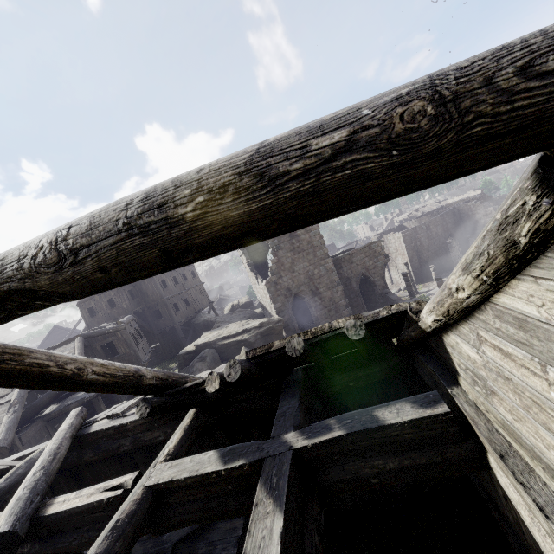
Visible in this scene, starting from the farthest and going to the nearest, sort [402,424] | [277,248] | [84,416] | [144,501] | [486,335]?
[277,248] > [84,416] > [144,501] > [402,424] > [486,335]

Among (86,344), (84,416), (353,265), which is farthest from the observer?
(353,265)

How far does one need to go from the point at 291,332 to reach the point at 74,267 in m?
21.1

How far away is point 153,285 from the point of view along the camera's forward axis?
89.7 ft

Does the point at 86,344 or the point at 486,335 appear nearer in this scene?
the point at 486,335

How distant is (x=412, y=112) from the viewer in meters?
1.04

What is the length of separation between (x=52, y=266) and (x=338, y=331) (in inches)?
132

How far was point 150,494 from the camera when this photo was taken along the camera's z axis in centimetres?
397

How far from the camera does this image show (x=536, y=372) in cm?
194

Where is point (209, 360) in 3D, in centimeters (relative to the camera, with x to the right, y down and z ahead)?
(-455, 559, 1853)

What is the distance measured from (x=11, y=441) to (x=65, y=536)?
1060 centimetres

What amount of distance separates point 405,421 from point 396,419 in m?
0.10

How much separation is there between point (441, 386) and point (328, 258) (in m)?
19.2

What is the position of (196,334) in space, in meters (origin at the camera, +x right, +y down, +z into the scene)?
(-10.01, 7.12, 34.25)

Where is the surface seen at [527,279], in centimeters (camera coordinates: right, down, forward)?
(159, 1, 175)

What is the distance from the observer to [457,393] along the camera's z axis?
3381 millimetres

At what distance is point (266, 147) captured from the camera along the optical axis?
1.22 metres

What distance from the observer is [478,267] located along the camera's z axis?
199 centimetres

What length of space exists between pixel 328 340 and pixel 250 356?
4.05 ft

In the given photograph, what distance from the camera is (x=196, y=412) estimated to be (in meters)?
5.72

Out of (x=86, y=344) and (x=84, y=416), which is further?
(x=86, y=344)

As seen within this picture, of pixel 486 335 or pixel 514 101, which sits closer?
pixel 514 101

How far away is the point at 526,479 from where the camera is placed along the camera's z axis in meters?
2.27
